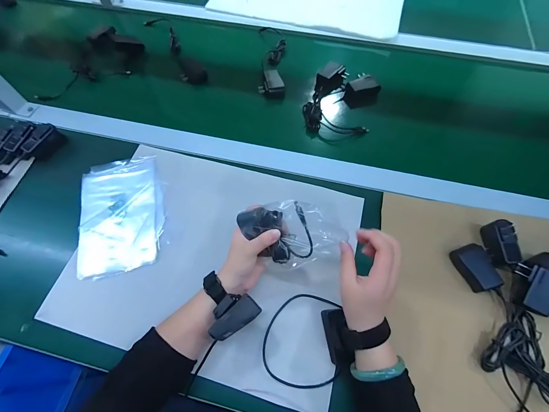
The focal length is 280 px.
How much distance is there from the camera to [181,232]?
511mm

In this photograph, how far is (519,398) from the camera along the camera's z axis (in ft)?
1.242

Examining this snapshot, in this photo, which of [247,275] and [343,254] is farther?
[247,275]

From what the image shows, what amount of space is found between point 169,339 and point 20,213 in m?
0.431

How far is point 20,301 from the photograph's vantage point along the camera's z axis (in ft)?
1.814

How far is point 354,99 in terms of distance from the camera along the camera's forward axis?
2.170ft

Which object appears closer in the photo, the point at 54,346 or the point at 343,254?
the point at 343,254

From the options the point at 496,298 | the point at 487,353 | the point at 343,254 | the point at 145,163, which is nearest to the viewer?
the point at 343,254

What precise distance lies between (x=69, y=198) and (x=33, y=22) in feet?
2.679

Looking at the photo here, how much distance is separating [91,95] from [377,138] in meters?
0.715

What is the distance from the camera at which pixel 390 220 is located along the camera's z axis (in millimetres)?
511

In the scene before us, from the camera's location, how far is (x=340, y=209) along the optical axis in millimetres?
524

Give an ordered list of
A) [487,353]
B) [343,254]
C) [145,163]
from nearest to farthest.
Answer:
[343,254], [487,353], [145,163]

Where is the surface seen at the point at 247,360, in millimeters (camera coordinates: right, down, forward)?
(-40, 234, 423)

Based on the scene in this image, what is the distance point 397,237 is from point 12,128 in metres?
0.775

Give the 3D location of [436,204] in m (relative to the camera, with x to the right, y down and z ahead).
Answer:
(0.277, -0.002, 0.478)

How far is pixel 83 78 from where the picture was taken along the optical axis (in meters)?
0.682

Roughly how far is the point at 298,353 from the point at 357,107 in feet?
1.791

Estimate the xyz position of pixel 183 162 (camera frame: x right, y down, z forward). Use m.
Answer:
(-0.189, -0.091, 0.582)

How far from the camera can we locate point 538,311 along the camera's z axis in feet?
1.326

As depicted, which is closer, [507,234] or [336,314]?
[336,314]

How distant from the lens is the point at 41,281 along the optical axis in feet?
1.884

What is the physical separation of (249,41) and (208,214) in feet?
1.808
